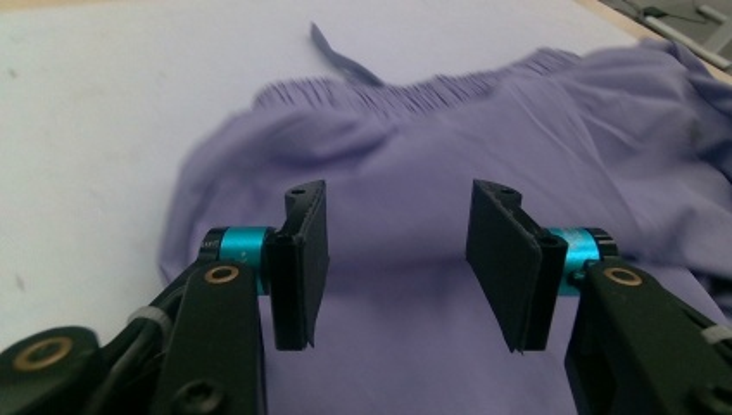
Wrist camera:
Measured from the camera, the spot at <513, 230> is 0.086 metres away.
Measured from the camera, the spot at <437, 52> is 0.292 metres away.
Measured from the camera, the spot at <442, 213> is 0.181 metres away.
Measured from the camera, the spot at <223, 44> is 0.247 metres away.
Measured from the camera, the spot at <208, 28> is 0.255 metres away.
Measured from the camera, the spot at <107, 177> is 0.170 metres away.
